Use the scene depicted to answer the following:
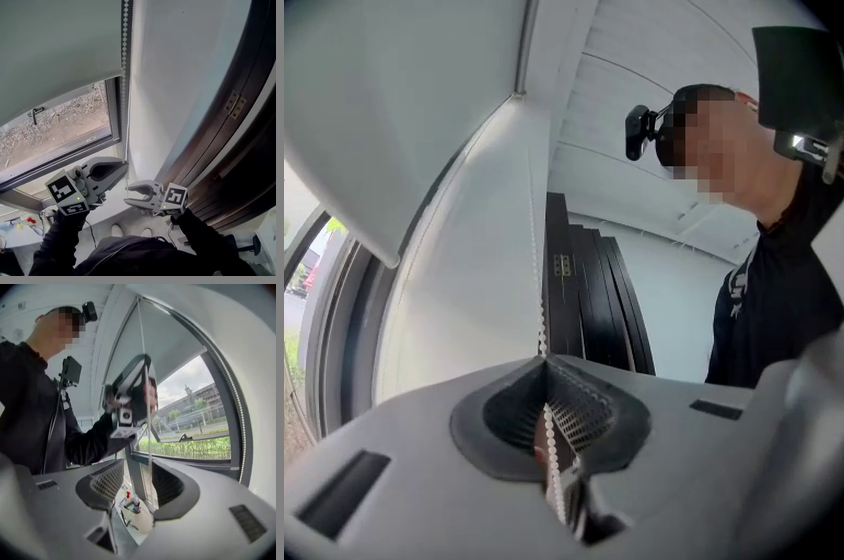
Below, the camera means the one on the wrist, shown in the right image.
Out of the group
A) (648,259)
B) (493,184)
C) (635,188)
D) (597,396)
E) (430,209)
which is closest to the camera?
(597,396)

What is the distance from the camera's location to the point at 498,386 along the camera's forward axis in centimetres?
6.7

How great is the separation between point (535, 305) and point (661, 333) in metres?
1.82

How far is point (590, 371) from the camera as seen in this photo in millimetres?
89

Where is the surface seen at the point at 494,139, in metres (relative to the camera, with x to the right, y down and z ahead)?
(-0.201, -0.445, 0.392)

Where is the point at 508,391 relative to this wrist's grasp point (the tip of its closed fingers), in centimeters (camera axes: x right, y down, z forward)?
(-1.6, 0.2, -4.1)

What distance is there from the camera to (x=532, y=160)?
1.293 ft

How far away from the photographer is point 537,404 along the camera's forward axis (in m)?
0.09

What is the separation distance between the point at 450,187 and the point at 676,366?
7.404 feet

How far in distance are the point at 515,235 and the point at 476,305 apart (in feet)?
0.45

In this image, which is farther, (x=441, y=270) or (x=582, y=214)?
(x=582, y=214)

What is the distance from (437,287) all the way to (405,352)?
0.365ft

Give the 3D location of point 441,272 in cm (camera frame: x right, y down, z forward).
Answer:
(-19.3, -1.3, 21.9)

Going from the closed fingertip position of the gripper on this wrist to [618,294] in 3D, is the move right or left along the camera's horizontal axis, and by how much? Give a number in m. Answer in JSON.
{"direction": "right", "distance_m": 0.180}

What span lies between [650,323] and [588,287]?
4.832 ft

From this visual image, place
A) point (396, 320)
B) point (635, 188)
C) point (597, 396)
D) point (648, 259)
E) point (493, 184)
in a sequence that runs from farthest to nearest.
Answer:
1. point (648, 259)
2. point (635, 188)
3. point (493, 184)
4. point (396, 320)
5. point (597, 396)

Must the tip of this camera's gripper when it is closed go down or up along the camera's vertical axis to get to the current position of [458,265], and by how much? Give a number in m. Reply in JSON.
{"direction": "up", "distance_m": 0.078}

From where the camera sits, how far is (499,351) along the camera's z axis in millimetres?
210

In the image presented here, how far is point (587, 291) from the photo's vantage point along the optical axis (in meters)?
0.48

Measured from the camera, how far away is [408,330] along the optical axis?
0.17 metres

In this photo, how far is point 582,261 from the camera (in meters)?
0.52

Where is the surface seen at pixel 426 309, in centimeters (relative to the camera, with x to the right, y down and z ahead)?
(-20.1, 4.6, 19.1)

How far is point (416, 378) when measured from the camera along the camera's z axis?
0.15 m

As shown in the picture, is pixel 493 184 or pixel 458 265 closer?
pixel 458 265

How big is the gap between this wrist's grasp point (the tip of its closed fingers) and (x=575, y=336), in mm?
214

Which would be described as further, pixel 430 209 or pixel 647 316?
pixel 647 316

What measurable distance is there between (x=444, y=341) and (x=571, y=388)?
202mm
